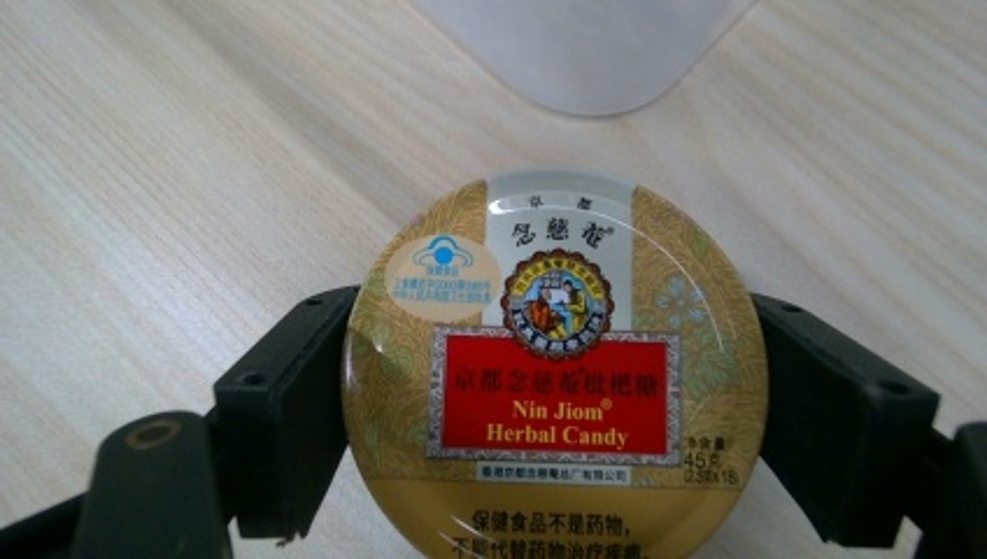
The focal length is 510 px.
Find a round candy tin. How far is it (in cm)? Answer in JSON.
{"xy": [557, 380], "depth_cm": 7.1}
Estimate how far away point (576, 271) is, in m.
0.07
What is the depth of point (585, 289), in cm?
7.3
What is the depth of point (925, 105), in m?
0.13
